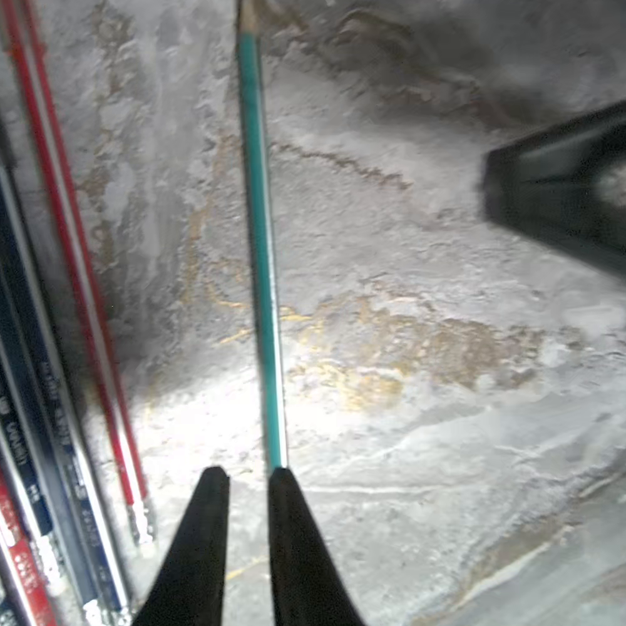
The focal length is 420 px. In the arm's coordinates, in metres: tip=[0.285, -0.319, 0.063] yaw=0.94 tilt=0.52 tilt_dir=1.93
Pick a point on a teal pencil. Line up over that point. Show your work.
Teal pencil: at (249, 27)
Spot straight below the gripper: (206, 411)
Error right in the image ≈ 0.015 m
Error up in the image ≈ 0.122 m
Image right, in the arm's axes = (cos(yaw), sin(yaw)) = (cos(0.94), sin(0.94)) = (0.590, 0.808)
Image up, in the arm's axes = (-sin(yaw), cos(yaw)) = (-0.808, 0.590)
Move = error right * image right + error up * image up = 0.015 * (0.590, 0.808) + 0.122 * (-0.808, 0.590) = (-0.090, 0.084) m
Goal = tip + move = (0.285, -0.319) + (-0.090, 0.084) = (0.195, -0.235) m
Distance to move = sqrt((-0.090)^2 + 0.084^2) = 0.123 m
Lined up already (within 0.02 m)? 0.123 >= 0.02, so no
